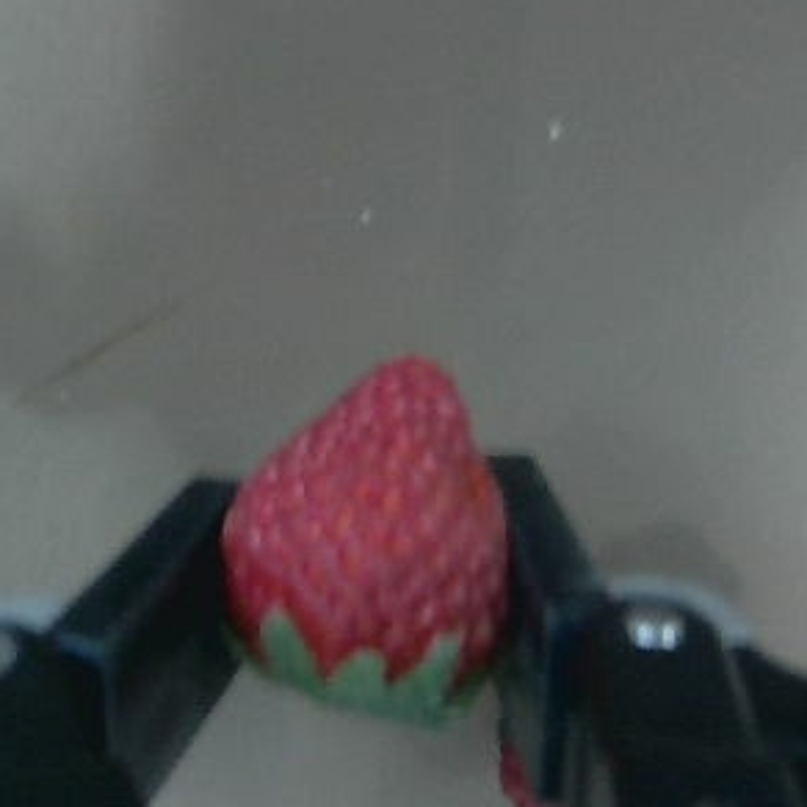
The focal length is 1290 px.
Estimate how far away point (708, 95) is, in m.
0.161
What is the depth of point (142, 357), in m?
0.155
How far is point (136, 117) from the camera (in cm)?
14.4
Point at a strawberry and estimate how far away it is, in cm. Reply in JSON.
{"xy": [363, 543], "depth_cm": 12.7}
